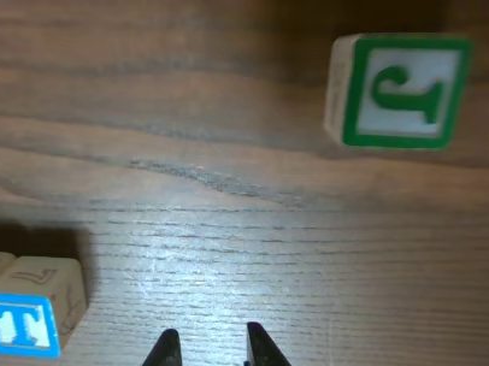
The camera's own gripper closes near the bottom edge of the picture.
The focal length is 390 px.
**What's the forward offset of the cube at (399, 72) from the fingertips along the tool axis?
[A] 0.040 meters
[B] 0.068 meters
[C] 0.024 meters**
A

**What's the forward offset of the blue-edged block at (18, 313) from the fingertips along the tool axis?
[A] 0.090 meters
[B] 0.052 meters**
B

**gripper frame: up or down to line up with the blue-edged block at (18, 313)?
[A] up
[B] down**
B

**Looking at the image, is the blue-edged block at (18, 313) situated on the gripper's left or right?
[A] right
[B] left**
B

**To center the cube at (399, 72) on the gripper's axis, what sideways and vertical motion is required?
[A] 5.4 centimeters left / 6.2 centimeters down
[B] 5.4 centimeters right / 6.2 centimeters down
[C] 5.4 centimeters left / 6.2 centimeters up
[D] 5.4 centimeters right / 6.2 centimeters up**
D

